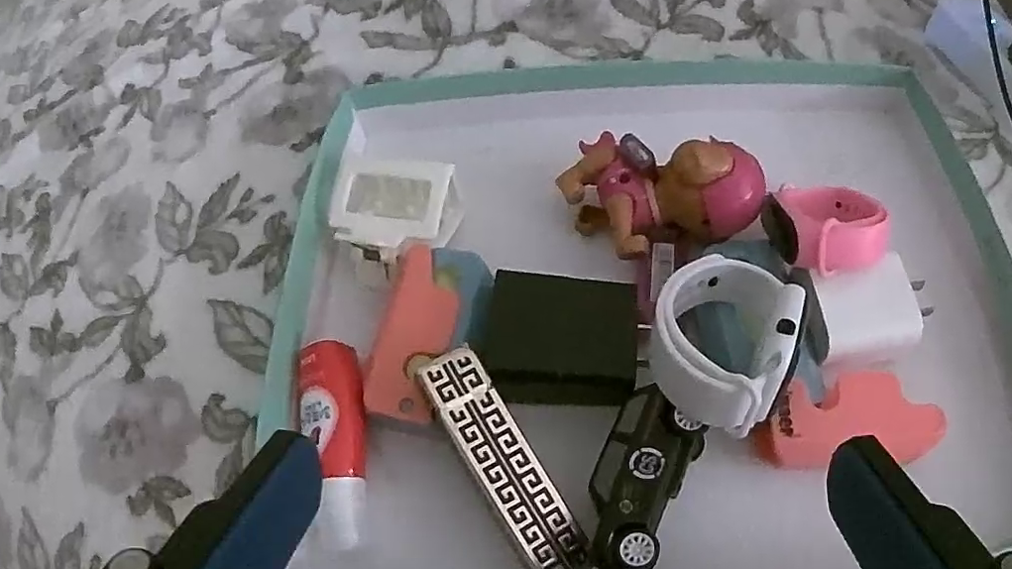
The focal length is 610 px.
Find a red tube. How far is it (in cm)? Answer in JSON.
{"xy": [333, 432], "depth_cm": 19.5}
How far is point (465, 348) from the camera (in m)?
0.194
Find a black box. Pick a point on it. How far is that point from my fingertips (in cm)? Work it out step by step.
Where the fingertips would meet: at (574, 425), depth ≈ 12.9 cm
Black box: at (564, 343), depth ≈ 20.2 cm
Ahead = object depth - fingertip depth = 20.2 - 12.9 = 7.3 cm
Right of the fingertips ≈ -0.3 cm
Down from the fingertips ≈ -0.8 cm
Distance = √(ahead² + right² + down²) = √(7.3² + (-0.3)² + (-0.8)²) = 7.3 cm
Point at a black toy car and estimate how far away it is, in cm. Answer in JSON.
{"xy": [643, 477], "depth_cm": 17.2}
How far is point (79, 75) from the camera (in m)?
0.379
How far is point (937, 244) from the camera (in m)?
0.247
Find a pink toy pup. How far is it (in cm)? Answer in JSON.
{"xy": [658, 184], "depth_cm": 23.1}
